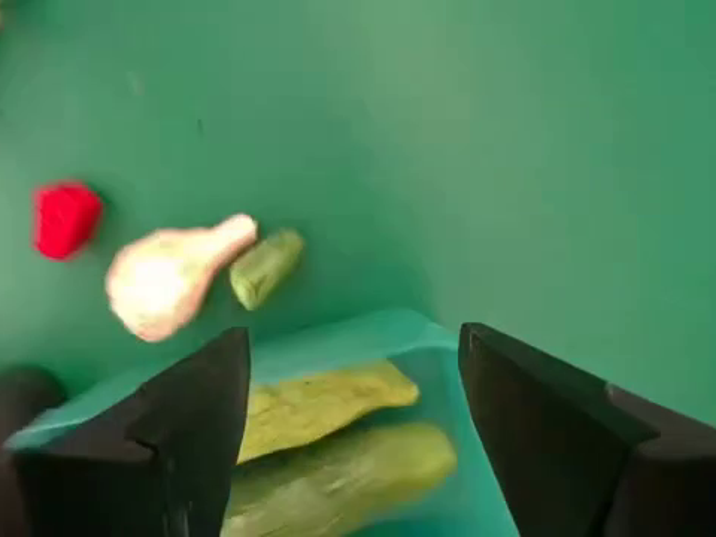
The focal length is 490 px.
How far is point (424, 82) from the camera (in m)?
0.21
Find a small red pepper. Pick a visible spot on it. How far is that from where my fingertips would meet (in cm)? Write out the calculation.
Where the fingertips would meet: pixel (347, 352), depth: about 10.9 cm
Small red pepper: pixel (69, 206), depth: about 21.3 cm
Forward = object depth - fingertip depth = 21.3 - 10.9 = 10.4 cm
Right of the fingertips: about -11.3 cm
Down from the fingertips: about -4.7 cm
Straight-line distance = sqrt(forward^2 + right^2 + down^2) = sqrt(10.4^2 + (-11.3)^2 + (-4.7)^2) = 16.1 cm
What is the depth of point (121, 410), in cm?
6.7
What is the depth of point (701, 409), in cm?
22.6
